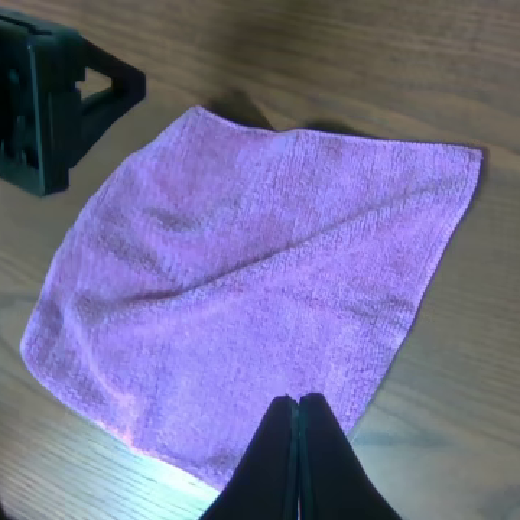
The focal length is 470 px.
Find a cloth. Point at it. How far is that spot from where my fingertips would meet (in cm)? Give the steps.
Where the fingertips would meet: pixel (290, 430), depth ≈ 9.5 cm
Cloth: pixel (246, 259), depth ≈ 35.5 cm
Ahead = object depth - fingertip depth = 35.5 - 9.5 = 26.0 cm
Right of the fingertips ≈ -3.4 cm
Down from the fingertips ≈ -3.4 cm
Total distance = sqrt(ahead^2 + right^2 + down^2) = sqrt(26.0^2 + (-3.4)^2 + (-3.4)^2) = 26.4 cm
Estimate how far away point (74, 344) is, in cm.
39.7
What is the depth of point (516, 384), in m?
0.307
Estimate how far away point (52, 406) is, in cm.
40.2
